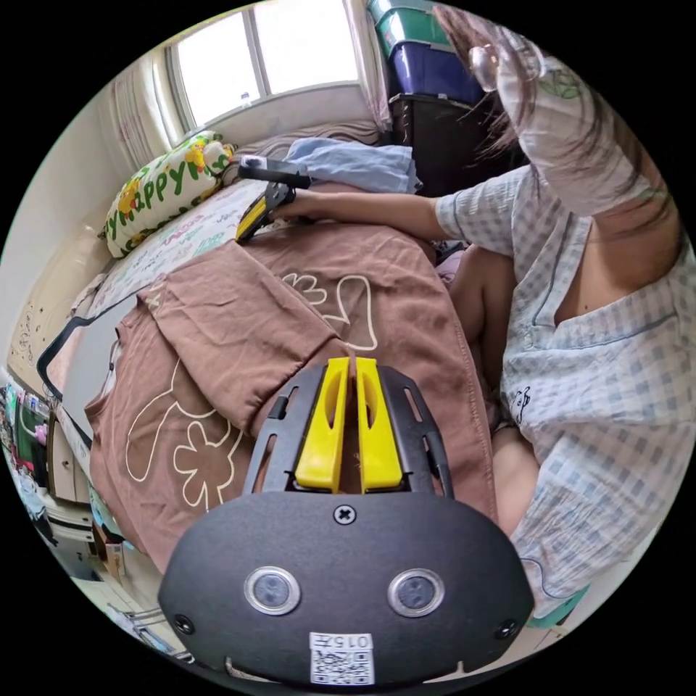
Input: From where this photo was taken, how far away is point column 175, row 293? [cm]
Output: 34.7 cm.
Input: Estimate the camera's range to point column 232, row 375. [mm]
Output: 224 mm.
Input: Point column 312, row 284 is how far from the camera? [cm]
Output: 29.3 cm.
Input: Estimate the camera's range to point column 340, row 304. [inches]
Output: 10.6 in.
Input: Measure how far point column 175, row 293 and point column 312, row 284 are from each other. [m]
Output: 0.346 m.
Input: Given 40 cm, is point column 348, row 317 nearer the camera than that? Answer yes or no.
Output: Yes.
